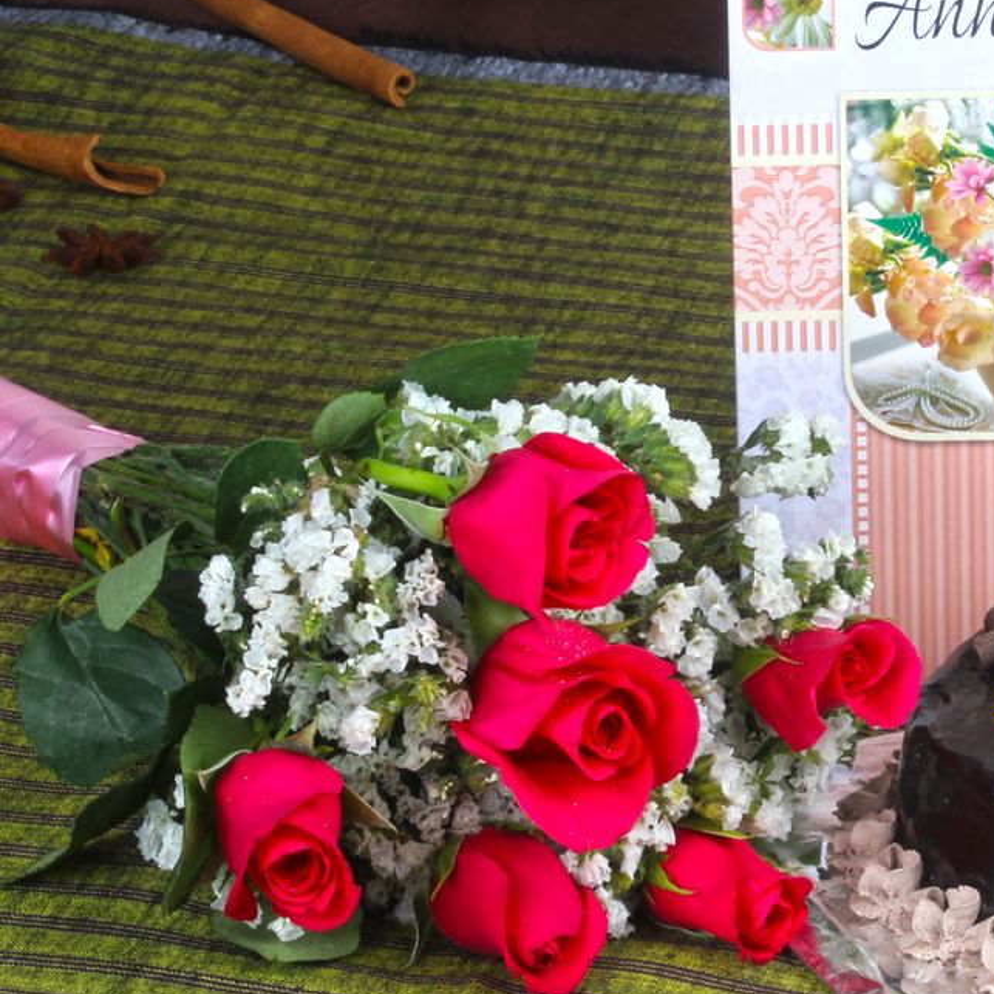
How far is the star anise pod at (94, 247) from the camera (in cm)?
145.6
